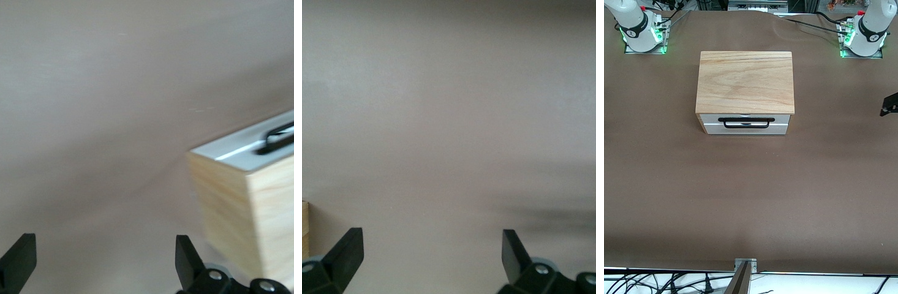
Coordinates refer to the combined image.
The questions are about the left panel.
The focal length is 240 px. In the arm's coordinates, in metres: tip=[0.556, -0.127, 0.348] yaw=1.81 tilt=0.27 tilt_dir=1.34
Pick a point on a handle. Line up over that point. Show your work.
Handle: pixel (291, 130)
Spot straight below the gripper: (76, 146)
Gap right in the image ~ 0.393 m
Gap up in the image ~ 0.032 m
Image right, in the arm's axes = (cos(yaw), sin(yaw)) = (cos(1.81), sin(1.81)) = (-0.237, 0.972)
Image up, in the arm's axes = (-sin(yaw), cos(yaw)) = (-0.972, -0.237)
Move = gap right * image right + gap up * image up = 0.393 * (-0.237, 0.972) + 0.032 * (-0.972, -0.237) = (-0.124, 0.374) m
New position = tip + move = (0.556, -0.127) + (-0.124, 0.374) = (0.432, 0.247) m
Length of the move = sqrt((-0.124)**2 + 0.374**2) = 0.394 m
Already lined up (within 0.02 m)? 0.394 >= 0.02, so no
